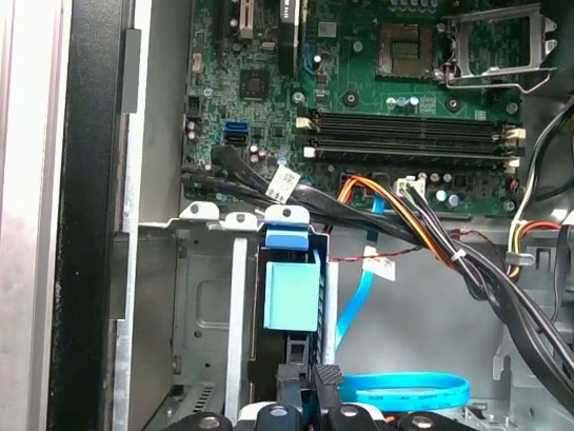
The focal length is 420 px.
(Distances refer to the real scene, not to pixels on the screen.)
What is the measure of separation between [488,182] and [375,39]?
134mm

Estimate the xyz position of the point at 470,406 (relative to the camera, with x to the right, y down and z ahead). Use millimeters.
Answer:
(138, 143, 311)

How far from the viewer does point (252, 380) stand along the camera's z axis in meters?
0.165

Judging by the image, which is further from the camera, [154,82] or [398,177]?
[398,177]

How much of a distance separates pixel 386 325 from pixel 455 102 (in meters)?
0.173

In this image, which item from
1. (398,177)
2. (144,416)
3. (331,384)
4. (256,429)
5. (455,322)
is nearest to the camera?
(256,429)

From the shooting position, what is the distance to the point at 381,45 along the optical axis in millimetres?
309

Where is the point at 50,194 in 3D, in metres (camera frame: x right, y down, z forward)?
(-0.186, -0.016, 0.322)

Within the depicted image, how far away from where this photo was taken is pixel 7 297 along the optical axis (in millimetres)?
318

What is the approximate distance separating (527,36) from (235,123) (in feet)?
0.695

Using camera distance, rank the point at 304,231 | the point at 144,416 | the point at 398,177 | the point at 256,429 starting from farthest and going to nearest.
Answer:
1. the point at 398,177
2. the point at 144,416
3. the point at 304,231
4. the point at 256,429

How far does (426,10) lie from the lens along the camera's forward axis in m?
0.310

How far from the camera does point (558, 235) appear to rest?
0.243 m

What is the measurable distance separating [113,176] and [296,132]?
178 mm

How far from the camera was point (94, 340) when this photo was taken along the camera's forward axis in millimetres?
145

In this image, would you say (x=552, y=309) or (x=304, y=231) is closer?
(x=304, y=231)

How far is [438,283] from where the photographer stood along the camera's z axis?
321 mm

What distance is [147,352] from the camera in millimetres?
244

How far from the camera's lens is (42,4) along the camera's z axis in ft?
1.085

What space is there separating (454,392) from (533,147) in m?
0.217

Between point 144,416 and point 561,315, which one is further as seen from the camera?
point 561,315

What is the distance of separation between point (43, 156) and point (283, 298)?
0.855 feet

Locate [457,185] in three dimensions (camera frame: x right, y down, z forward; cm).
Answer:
(12.1, -2.1, 29.8)
